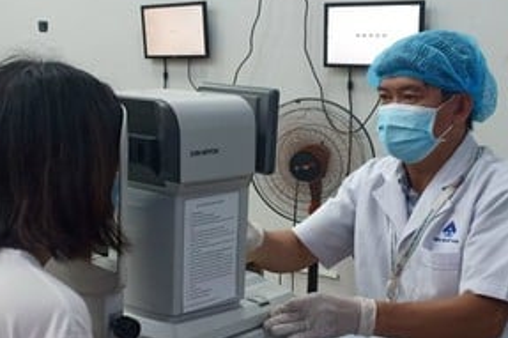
What's the actual width across the white latex glove near [321, 317]? Answer in metres.
Something like 0.08 m.

Test: the id badge lanyard width greater than 0.03 m? Reply YES or NO.
NO

how far away is the id badge lanyard from the camera in this shot
Answer in metres.
Somewhere near 2.41 m.

How far into the scene is the cable on wall near [255, 18], counting from the camera? Answer in metres.
That's 4.38 m.

